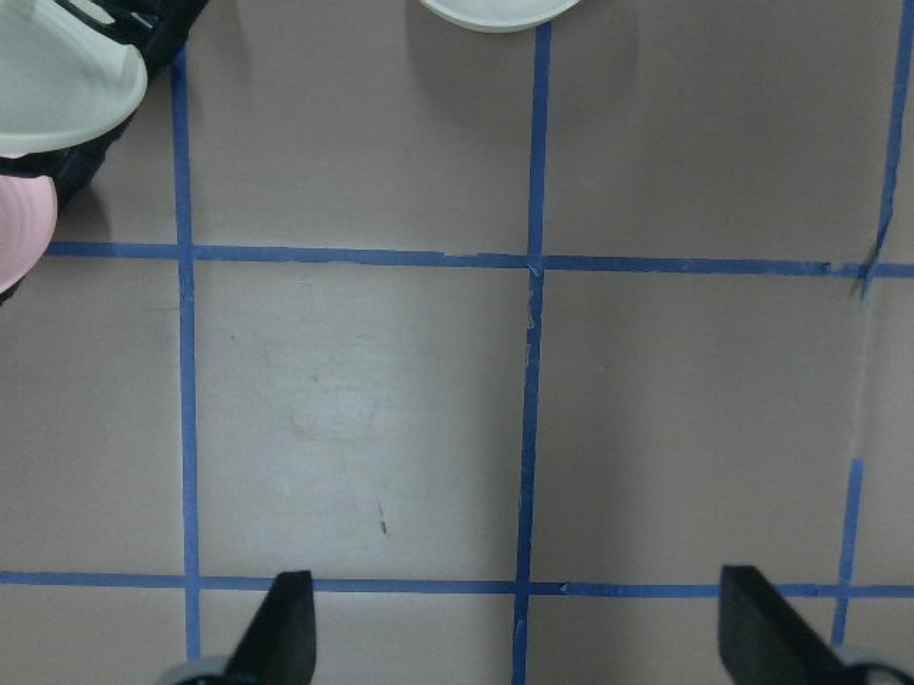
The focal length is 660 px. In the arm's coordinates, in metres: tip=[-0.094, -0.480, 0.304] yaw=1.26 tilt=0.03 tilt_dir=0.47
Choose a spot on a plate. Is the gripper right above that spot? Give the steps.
Plate: pixel (72, 82)
Going straight down, the gripper lands at: (470, 372)
Offset right in the image ≈ -0.230 m
Offset up in the image ≈ 0.182 m
Image right, in the arm's axes = (cos(yaw), sin(yaw)) = (cos(1.26), sin(1.26)) = (0.306, 0.952)
Image up, in the arm's axes = (-sin(yaw), cos(yaw)) = (-0.952, 0.306)
Move = offset right * image right + offset up * image up = -0.230 * (0.306, 0.952) + 0.182 * (-0.952, 0.306) = (-0.244, -0.163) m
Goal = tip + move = (-0.094, -0.480) + (-0.244, -0.163) = (-0.338, -0.643) m
Length of the move = sqrt((-0.244)^2 + (-0.163)^2) = 0.293 m
Lined up (within 0.02 m)? 0.293 >= 0.02, so no
